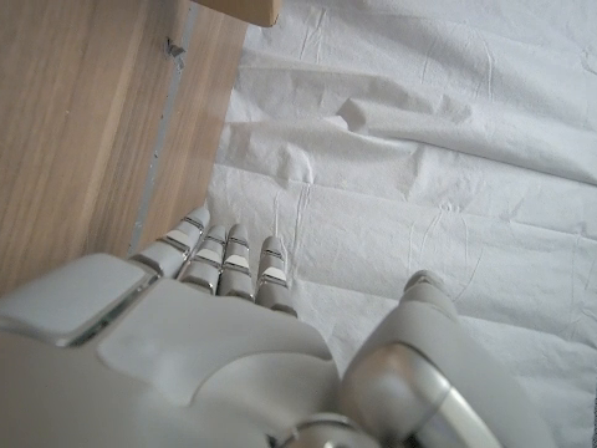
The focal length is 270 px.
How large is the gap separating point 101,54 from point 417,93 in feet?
1.881

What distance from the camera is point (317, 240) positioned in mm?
531

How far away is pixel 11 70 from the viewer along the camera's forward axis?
4.06 inches

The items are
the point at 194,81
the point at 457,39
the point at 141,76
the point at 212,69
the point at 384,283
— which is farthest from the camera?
the point at 457,39

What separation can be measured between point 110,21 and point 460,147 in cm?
62.8

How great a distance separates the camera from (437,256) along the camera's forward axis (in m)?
0.572

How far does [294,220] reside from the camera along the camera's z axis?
20.88 inches

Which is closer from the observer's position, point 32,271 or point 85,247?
point 32,271

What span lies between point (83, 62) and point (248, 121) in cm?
42.7

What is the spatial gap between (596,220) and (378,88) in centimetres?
54.4

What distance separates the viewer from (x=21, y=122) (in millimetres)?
112

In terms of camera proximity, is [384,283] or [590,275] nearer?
[384,283]

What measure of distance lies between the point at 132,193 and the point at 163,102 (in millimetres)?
84

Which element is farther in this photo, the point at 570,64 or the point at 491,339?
the point at 570,64

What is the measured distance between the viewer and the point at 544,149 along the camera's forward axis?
617mm

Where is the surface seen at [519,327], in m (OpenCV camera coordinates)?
(0.452, 0.199, 0.592)

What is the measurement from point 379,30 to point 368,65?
7.0cm

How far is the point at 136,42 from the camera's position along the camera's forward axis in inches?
7.21

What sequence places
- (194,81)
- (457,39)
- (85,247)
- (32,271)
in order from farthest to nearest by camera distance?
(457,39) > (194,81) > (85,247) > (32,271)

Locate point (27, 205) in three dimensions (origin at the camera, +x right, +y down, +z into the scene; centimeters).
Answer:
(-12.9, -0.8, 12.3)

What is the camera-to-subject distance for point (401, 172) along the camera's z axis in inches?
23.27

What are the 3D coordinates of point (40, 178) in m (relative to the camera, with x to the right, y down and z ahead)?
(-0.126, -0.020, 0.128)

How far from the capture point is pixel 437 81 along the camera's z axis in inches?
24.66
